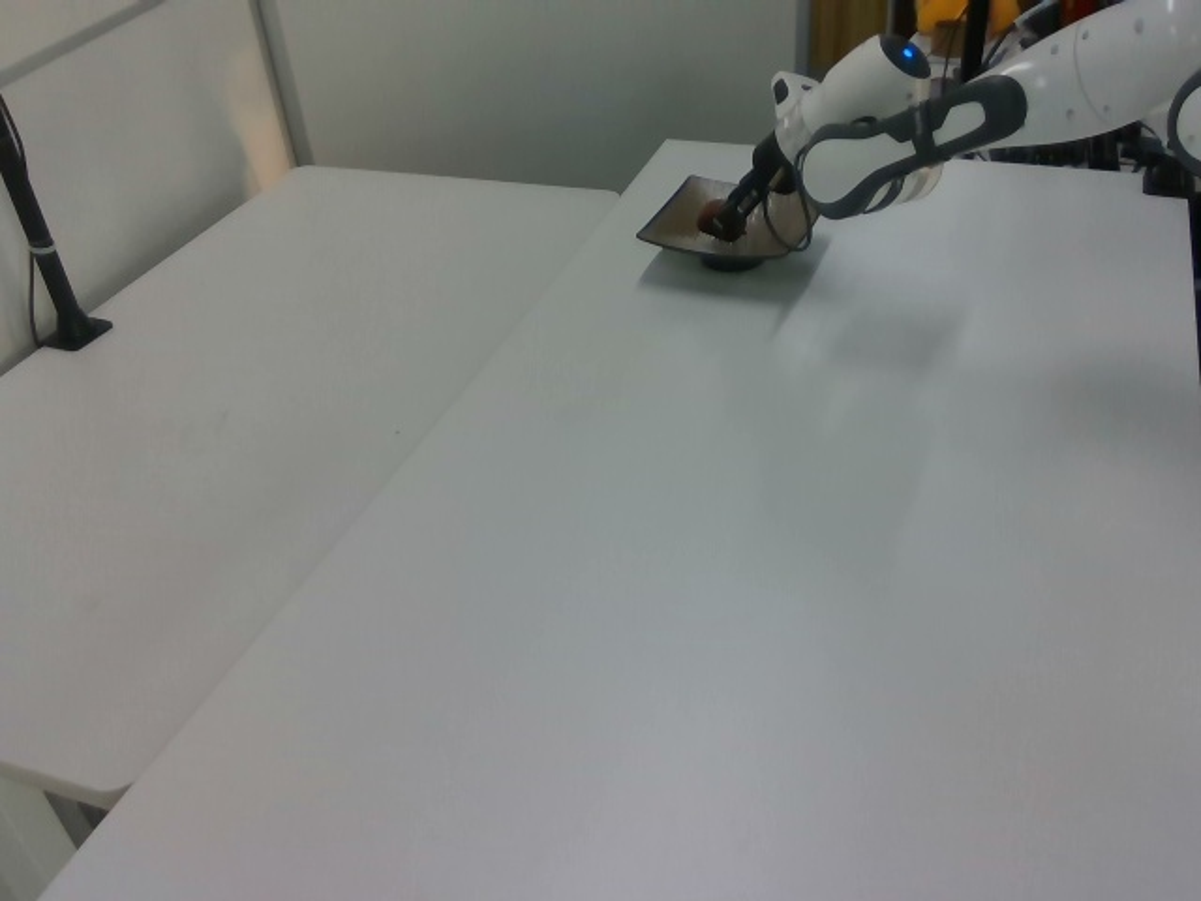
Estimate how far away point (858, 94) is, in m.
1.282
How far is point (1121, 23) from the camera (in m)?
1.050
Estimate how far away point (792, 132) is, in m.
1.362
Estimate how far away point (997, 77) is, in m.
1.117
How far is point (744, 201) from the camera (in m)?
1.440
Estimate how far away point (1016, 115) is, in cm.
111.1
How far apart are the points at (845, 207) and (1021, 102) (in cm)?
21.1
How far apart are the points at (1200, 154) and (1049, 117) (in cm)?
16.7
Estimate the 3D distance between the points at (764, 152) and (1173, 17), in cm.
50.1
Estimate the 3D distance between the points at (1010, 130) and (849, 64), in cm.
23.9
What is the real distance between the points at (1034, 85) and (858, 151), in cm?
18.5
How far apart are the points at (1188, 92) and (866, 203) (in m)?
0.345
